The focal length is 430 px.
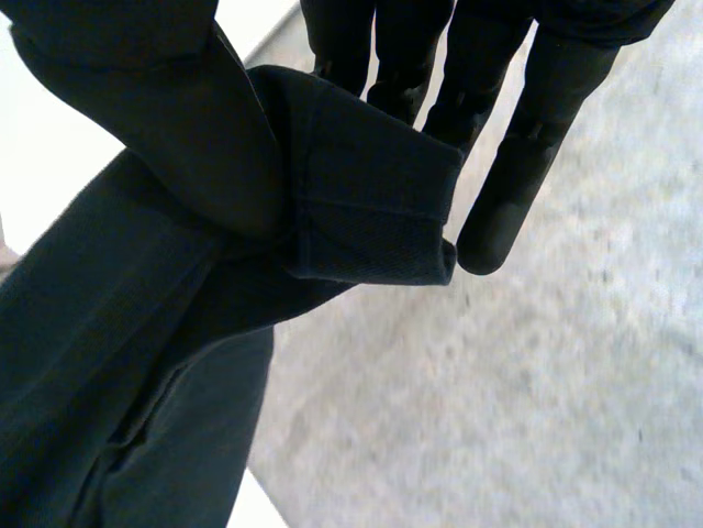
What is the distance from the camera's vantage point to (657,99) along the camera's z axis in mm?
616

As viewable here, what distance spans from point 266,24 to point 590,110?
61.6 centimetres

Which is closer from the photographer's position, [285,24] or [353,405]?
[353,405]

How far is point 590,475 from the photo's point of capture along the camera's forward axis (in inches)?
21.06

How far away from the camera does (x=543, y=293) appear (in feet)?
1.980

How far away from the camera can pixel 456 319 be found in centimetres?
63.3

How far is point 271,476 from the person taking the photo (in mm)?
665

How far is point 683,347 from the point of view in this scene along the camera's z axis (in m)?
0.536

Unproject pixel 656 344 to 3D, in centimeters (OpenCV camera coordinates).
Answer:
(39.3, 10.7, 54.6)

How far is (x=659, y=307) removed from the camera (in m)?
0.554

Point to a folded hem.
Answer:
(363, 193)

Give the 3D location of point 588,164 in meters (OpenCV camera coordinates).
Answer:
(0.350, -0.140, 0.626)

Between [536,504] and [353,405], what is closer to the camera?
[536,504]

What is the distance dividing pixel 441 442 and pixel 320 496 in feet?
0.649

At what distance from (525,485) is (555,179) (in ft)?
1.393

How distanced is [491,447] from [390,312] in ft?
0.756

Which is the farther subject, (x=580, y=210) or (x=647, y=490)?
(x=580, y=210)

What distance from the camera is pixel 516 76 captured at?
690mm
